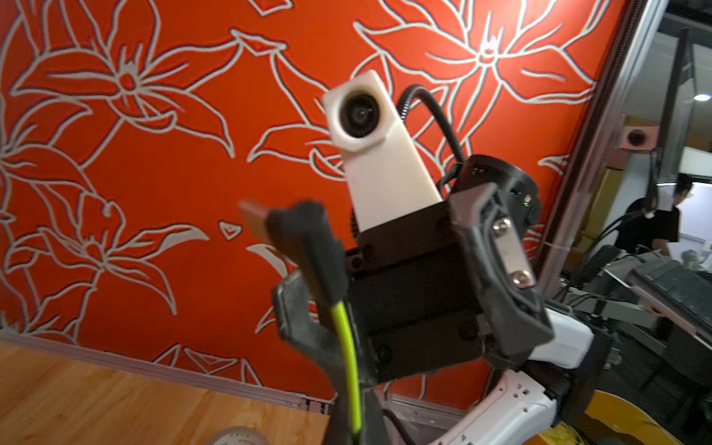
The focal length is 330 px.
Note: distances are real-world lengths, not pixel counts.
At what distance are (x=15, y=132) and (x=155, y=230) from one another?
0.904 ft

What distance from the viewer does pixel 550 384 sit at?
0.422m

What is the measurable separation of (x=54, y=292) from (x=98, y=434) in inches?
12.72

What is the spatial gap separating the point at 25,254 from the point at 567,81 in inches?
40.69

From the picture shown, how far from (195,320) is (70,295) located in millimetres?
244

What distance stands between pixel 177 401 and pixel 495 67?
74.9 centimetres

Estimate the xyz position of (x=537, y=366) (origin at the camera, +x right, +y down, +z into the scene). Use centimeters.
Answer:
(24.0, 18.0, 43.6)

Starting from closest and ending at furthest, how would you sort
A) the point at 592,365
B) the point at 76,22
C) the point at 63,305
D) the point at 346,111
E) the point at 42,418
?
the point at 346,111
the point at 592,365
the point at 42,418
the point at 76,22
the point at 63,305

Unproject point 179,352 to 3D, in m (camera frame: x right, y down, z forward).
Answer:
(-0.361, 0.250, 0.661)

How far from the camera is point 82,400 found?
49.2 cm

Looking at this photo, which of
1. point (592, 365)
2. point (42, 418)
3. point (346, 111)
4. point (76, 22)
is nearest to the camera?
point (346, 111)

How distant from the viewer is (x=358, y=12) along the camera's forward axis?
0.534m

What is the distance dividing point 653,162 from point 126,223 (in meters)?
0.822

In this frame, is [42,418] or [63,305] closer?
[42,418]

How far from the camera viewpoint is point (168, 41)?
53.5 cm

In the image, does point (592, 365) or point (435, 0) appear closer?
point (592, 365)

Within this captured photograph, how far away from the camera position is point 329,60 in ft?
1.795

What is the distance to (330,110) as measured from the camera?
201 millimetres

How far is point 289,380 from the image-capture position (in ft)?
2.234

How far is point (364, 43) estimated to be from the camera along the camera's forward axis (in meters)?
0.544

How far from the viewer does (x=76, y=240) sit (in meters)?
0.606

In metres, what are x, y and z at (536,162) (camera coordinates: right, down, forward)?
(0.326, -0.101, 0.600)

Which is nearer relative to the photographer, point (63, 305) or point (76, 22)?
point (76, 22)
